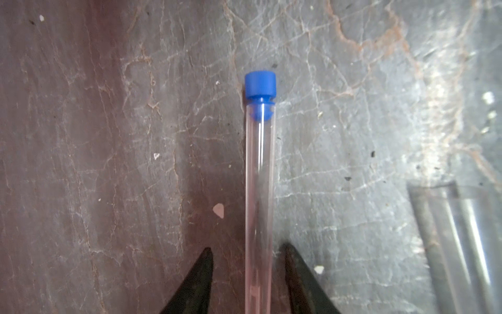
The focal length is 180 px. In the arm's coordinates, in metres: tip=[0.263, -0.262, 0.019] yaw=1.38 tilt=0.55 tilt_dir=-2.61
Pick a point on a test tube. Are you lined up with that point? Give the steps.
Test tube: pixel (263, 108)
Where the gripper would land: (256, 246)
Offset right in the picture ~ 0.006 m
Offset up in the picture ~ 0.074 m
Picture right, in the arm's axes = (cos(yaw), sin(yaw)) = (cos(1.38), sin(1.38)) = (0.190, 0.982)
Picture up, in the arm's axes = (-sin(yaw), cos(yaw)) = (-0.982, 0.190)
Move = offset right * picture right + offset up * picture up = 0.006 * (0.190, 0.982) + 0.074 * (-0.982, 0.190) = (-0.072, 0.020) m
New position = tip + move = (0.263, -0.262) + (-0.072, 0.020) = (0.191, -0.242) m
Distance to move = sqrt((-0.072)**2 + 0.020**2) = 0.075 m
Lined up (within 0.02 m)? 0.075 >= 0.02, so no
